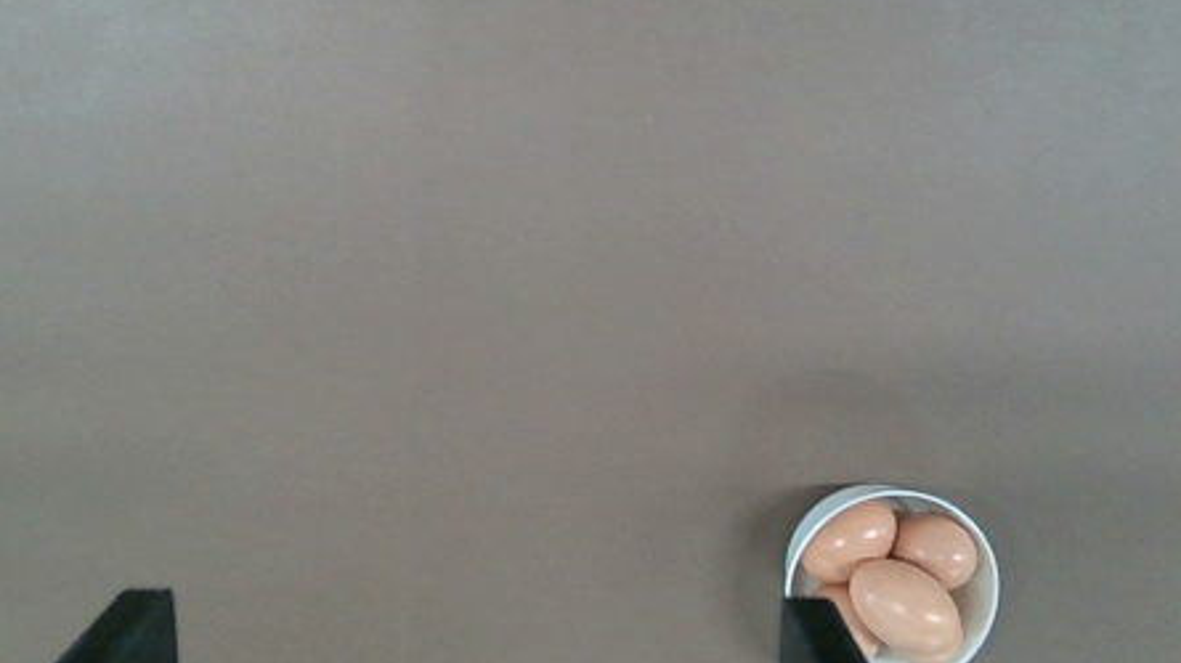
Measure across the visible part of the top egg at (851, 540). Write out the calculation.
Actual span ≈ 5.6 cm
Edge pixels: (808, 570), (892, 514)
Apparent span = sqrt((892 - 808)^2 + (570 - 514)^2) = 101 px
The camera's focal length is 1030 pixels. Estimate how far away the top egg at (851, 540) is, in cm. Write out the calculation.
Depth = focal length * actual span / apparent span = 1030 * 5.6 / 101 = 57.1 cm
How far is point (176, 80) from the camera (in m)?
0.569
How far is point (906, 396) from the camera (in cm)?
59.7
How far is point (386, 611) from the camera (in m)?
0.606
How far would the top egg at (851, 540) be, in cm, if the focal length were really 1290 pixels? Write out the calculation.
Depth = focal length * actual span / apparent span = 1290 * 5.6 / 101 = 71.5 cm
